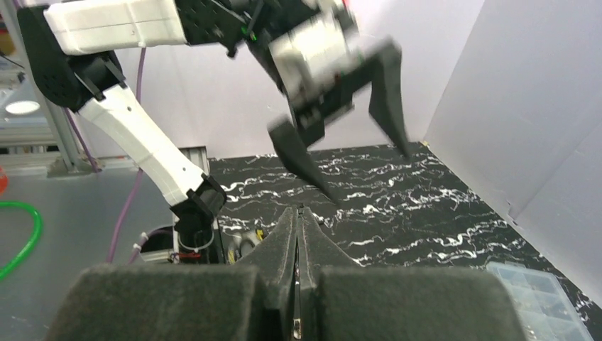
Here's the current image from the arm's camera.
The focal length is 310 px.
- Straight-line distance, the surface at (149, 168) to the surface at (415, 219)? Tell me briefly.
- My estimate is 0.592 m.
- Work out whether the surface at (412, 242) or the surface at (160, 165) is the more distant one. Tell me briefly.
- The surface at (412, 242) sits farther back.
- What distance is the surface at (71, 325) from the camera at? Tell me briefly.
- 0.031 m.
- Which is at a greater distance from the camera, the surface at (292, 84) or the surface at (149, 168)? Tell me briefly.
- That would be the surface at (149, 168).
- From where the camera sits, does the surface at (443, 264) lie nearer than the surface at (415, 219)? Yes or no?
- Yes
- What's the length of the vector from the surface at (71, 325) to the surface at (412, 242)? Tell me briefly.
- Straight line: 0.723 m.
